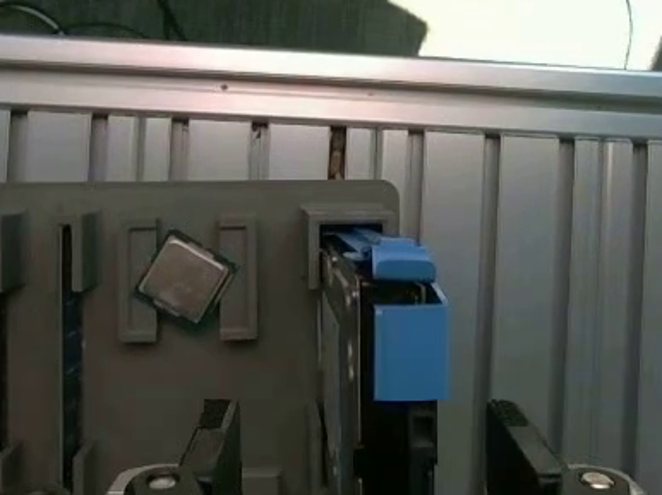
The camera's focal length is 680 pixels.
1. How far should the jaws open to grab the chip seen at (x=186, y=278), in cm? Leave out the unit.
3.6
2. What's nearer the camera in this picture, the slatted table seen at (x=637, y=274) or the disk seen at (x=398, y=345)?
disk
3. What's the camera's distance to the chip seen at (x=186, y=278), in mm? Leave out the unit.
320
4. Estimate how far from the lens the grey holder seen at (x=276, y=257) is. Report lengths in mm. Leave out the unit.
332
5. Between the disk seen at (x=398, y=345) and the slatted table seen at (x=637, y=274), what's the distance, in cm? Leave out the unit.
22.4
